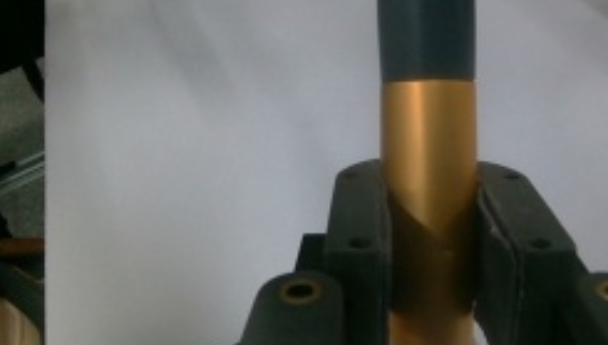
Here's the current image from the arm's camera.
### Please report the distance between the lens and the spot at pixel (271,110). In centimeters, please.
27.5 cm

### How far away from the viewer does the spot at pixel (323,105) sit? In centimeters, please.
26.6 cm

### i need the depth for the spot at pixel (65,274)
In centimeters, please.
24.5 cm

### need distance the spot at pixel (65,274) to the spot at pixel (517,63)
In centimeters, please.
22.4 cm

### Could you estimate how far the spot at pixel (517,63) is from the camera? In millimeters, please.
247 mm

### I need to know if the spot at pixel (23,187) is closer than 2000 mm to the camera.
yes

